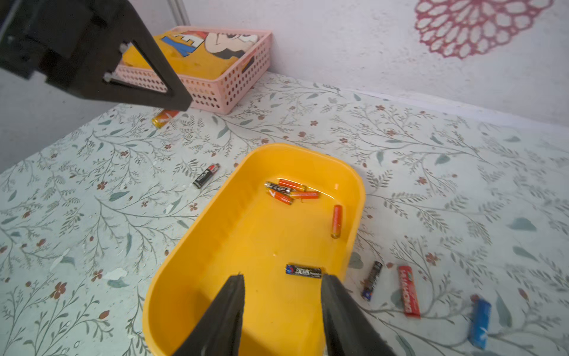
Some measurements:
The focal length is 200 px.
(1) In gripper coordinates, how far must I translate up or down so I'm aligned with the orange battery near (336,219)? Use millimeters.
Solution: Down by 85 mm.
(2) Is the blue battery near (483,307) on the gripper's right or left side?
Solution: Right.
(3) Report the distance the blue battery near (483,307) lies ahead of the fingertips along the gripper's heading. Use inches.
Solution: 2.5 in.
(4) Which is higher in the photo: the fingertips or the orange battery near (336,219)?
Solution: The orange battery near (336,219).
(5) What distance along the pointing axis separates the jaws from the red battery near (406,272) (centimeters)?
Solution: 9.3 cm.
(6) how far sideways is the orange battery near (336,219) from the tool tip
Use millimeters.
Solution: Right by 73 mm.
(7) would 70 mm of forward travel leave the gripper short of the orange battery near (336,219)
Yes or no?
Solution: Yes.
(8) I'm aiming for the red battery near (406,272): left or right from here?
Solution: Right.
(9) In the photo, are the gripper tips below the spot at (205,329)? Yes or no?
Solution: No.
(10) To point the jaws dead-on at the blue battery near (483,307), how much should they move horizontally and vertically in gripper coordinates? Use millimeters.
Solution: Right by 205 mm, down by 116 mm.
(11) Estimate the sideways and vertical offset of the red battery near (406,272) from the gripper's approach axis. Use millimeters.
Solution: Right by 139 mm, down by 105 mm.
